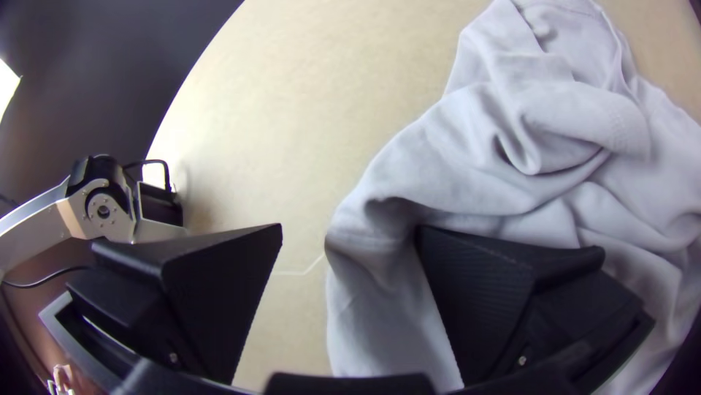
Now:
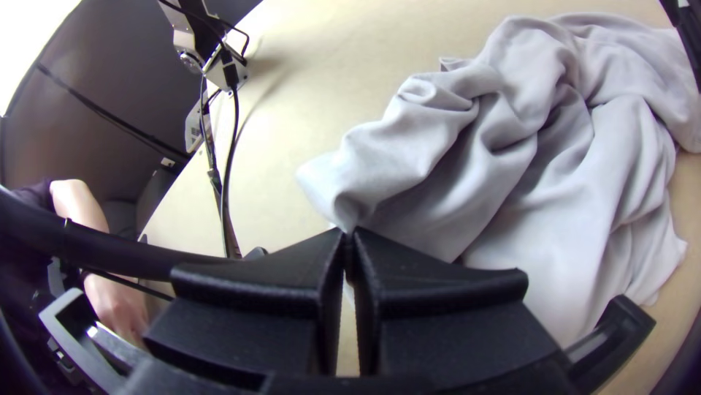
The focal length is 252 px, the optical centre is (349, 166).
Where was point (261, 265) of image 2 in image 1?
on the gripper
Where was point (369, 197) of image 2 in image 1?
moved
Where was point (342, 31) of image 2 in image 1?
[324, 169]
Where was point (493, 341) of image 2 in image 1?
on the gripper
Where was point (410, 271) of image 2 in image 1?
on the gripper
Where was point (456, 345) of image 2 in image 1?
on the gripper
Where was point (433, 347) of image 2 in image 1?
on the gripper
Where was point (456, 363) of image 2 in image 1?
on the gripper
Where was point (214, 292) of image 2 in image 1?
on the gripper
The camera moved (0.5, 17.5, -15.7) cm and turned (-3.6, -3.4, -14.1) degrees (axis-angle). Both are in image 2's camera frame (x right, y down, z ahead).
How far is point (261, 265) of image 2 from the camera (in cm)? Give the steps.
Match in image 1: it moves with the camera, so can't triangulate
Depth by eye ≈ 5.3 cm
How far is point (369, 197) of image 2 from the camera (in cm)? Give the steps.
Match in image 1: it moved, so can't triangulate
Depth by eye ≈ 10.8 cm
